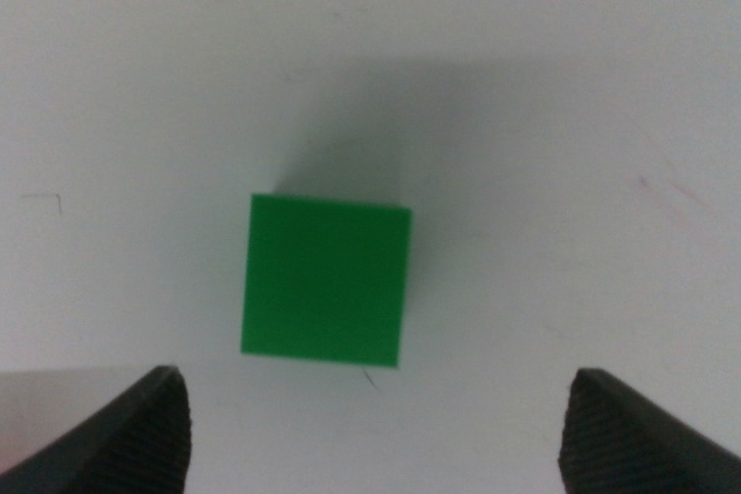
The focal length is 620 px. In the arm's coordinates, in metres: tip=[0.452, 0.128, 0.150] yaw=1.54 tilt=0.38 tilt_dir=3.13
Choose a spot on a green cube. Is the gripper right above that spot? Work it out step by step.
Green cube: at (325, 273)
Going straight down, the gripper lands at: (364, 359)
Error right in the picture ≈ -0.011 m
Error up in the picture ≈ 0.027 m
Picture right, in the arm's axes = (cos(yaw), sin(yaw)) = (cos(1.54), sin(1.54)) = (0.031, 1.000)
Picture up, in the arm's axes = (-sin(yaw), cos(yaw)) = (-1.000, 0.031)
Move = error right × picture right + error up × picture up = -0.011 × (0.031, 1.000) + 0.027 × (-1.000, 0.031) = (-0.027, -0.010) m
New position = tip + move = (0.452, 0.128) + (-0.027, -0.010) = (0.425, 0.118) m
Length of the move = √((-0.027)² + (-0.010)²) = 0.029 m
Lined up (within 0.02 m)? 0.029 ≥ 0.02, so no
